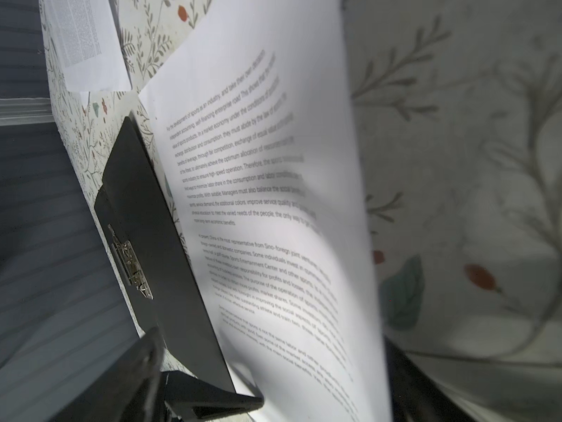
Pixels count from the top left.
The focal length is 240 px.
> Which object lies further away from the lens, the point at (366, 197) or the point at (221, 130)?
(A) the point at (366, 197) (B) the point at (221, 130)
(B)
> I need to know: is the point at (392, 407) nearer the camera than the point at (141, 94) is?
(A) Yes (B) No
(A)
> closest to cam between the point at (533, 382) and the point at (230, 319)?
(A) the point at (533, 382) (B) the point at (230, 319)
(A)
